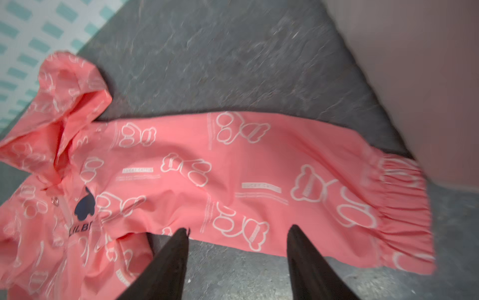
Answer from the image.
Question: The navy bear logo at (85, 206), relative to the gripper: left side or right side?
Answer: left

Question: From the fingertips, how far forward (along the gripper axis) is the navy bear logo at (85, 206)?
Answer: 12.9 centimeters

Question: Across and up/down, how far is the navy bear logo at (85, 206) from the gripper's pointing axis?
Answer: 23.5 centimeters left and 10.7 centimeters down

